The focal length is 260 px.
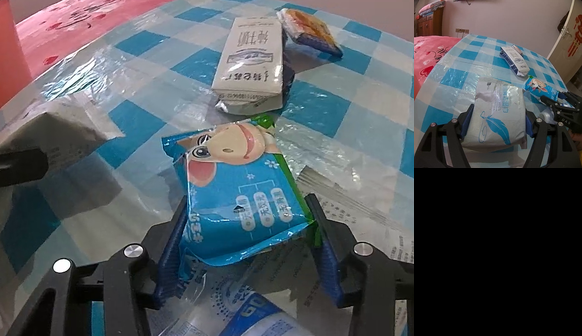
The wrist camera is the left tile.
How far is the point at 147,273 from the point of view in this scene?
75mm

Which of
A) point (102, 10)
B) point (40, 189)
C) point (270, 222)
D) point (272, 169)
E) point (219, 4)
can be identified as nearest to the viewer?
point (270, 222)

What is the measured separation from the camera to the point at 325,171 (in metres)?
0.156

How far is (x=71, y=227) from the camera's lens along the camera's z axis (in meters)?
0.149

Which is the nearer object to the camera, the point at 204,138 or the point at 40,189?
the point at 204,138

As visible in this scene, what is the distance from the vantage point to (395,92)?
0.199m

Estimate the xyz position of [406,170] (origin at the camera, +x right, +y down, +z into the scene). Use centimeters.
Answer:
(14.5, 0.7, 14.6)

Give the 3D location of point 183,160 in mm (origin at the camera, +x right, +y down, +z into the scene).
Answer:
(-12, -3, 130)

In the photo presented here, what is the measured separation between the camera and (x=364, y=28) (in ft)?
0.957

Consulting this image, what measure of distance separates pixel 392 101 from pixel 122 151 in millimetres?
242

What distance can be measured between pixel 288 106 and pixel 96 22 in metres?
0.793

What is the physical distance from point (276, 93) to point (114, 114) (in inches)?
5.40

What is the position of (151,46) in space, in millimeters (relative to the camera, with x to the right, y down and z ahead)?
(-72, -144, 282)

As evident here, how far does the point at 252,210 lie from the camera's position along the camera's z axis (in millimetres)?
96

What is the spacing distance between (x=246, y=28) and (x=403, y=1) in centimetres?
122.8

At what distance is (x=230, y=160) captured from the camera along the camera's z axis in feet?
0.394

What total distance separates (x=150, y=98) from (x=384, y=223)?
0.206m

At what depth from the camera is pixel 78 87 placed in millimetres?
244

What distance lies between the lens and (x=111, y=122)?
15.8 centimetres

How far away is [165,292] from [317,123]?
0.539 feet

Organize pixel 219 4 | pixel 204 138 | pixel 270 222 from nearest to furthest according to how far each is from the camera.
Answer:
pixel 270 222 → pixel 204 138 → pixel 219 4

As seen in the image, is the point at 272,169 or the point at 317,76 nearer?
the point at 272,169

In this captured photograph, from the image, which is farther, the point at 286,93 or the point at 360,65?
the point at 360,65
